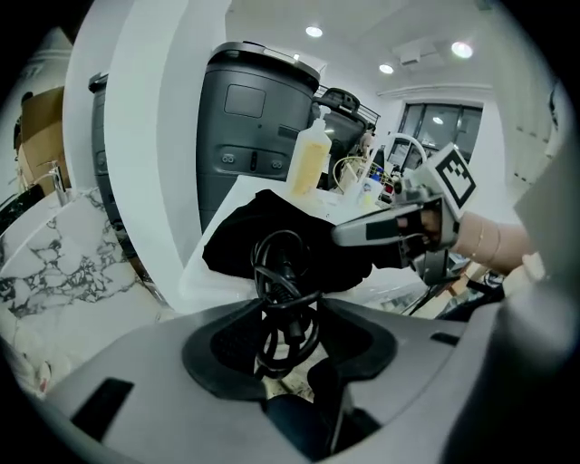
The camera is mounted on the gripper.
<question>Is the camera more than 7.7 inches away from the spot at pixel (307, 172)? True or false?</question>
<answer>True</answer>
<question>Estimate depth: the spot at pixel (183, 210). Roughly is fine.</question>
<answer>The estimated depth of the spot at pixel (183, 210) from the camera is 17 inches.</answer>
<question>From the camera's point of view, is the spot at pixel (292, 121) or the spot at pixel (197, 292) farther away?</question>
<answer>From the camera's viewpoint, the farther of the spot at pixel (197, 292) and the spot at pixel (292, 121) is the spot at pixel (292, 121).</answer>
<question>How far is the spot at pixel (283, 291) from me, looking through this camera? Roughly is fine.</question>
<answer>The spot at pixel (283, 291) lies at roughly 4 inches from the camera.</answer>
